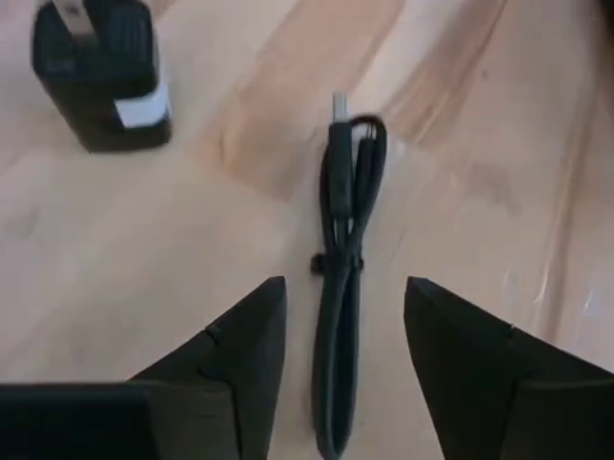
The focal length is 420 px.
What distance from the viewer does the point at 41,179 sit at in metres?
0.139

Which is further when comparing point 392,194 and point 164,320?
point 392,194

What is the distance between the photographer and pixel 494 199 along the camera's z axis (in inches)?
6.22

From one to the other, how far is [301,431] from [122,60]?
11.6cm

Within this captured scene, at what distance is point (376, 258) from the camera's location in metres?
0.143

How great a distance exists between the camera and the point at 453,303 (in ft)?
0.290

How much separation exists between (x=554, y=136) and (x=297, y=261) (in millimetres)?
124

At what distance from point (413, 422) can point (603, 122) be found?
0.156 meters

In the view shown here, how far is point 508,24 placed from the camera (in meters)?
0.198

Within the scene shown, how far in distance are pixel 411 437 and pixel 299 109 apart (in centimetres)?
12.1

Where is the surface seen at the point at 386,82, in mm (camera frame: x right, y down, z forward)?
(34, -62, 174)

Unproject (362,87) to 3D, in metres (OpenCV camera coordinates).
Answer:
(0.023, -0.059, 0.172)

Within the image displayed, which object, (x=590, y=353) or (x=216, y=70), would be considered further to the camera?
(x=216, y=70)

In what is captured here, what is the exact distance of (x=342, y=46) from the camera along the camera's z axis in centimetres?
17.9

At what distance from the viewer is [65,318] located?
124 millimetres

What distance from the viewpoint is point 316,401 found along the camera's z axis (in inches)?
4.70

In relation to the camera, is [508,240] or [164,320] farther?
[508,240]
